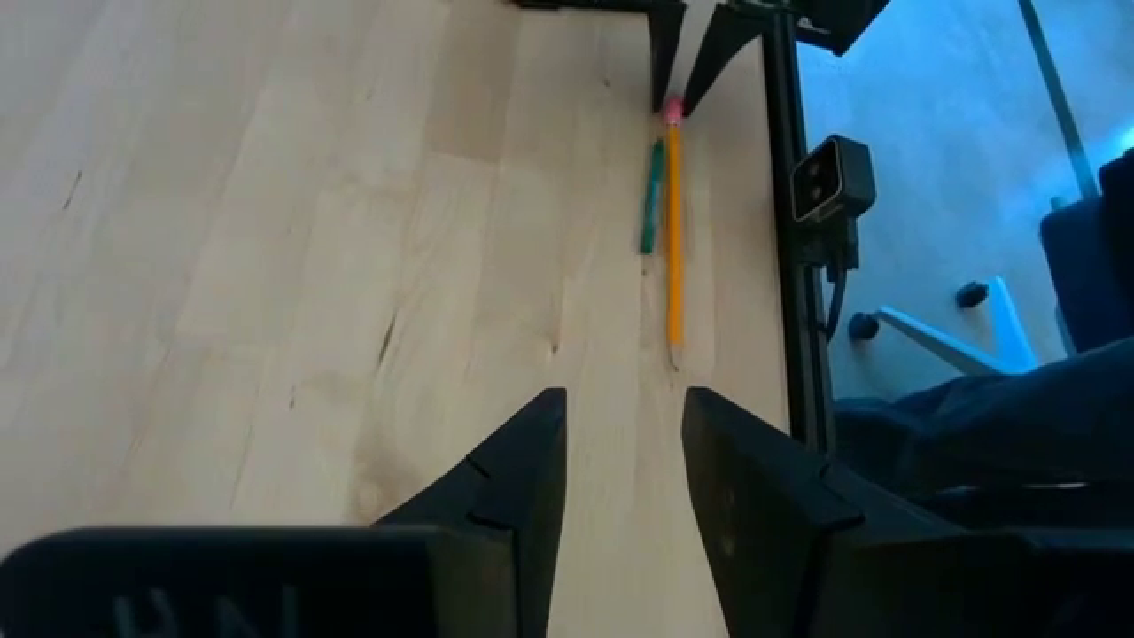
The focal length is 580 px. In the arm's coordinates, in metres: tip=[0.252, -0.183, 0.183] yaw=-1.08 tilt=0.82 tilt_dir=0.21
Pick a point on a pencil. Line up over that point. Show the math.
Pencil: at (675, 326)
Going straight down, the gripper lands at: (484, 523)
Offset right in the picture: about 0.103 m
Offset up in the picture: about 0.110 m
Picture right, in the arm's axes = (cos(yaw), sin(yaw)) = (cos(-1.08), sin(-1.08)) = (0.471, -0.882)
Picture up, in the arm's axes = (-sin(yaw), cos(yaw)) = (0.882, 0.471)
Move = offset right * picture right + offset up * picture up = 0.103 * (0.471, -0.882) + 0.110 * (0.882, 0.471) = (0.146, -0.039) m
New position = tip + move = (0.252, -0.183) + (0.146, -0.039) = (0.398, -0.222) m
Length of the move = sqrt(0.146^2 + (-0.039)^2) = 0.151 m
Lined up before the move (within 0.02 m)? 0.151 >= 0.02, so no
